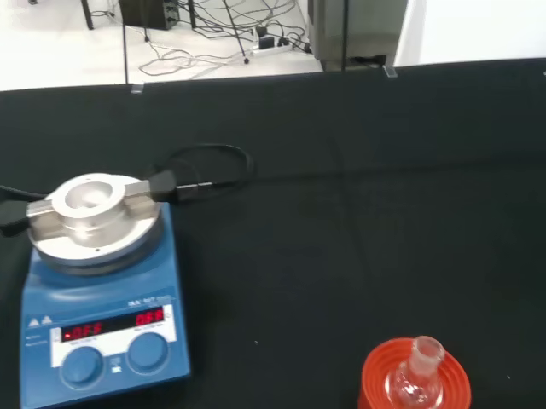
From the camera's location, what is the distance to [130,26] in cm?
297.3

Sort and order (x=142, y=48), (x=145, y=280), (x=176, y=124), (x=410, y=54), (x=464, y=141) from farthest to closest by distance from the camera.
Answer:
(x=142, y=48) > (x=410, y=54) > (x=176, y=124) > (x=464, y=141) > (x=145, y=280)

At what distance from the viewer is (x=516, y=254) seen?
64.9 centimetres

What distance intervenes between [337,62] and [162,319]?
2.06 m

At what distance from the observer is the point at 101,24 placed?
3005 millimetres

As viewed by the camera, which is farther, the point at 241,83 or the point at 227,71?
the point at 227,71

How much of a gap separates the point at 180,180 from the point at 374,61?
1857 millimetres

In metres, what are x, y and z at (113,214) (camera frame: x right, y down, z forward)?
(-0.174, 0.010, 0.561)

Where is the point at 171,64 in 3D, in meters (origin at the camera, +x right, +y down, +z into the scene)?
(-0.524, -0.710, 2.628)

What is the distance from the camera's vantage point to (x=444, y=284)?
61.7 cm

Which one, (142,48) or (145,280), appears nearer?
(145,280)

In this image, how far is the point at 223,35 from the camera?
2887 mm

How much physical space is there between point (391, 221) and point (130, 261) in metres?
0.34

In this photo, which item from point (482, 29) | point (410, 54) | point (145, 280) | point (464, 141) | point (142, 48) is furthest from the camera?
point (142, 48)

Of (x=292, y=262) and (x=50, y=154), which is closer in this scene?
(x=292, y=262)

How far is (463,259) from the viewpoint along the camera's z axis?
0.65 meters

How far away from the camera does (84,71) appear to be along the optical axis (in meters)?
2.56

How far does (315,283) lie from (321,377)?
12.3cm

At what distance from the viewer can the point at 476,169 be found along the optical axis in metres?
0.78

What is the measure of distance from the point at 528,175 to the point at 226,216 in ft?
1.46

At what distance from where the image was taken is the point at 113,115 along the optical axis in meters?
0.93

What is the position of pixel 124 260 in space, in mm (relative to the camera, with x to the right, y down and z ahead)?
(-163, 60, 568)

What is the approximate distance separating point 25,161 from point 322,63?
1.82 meters
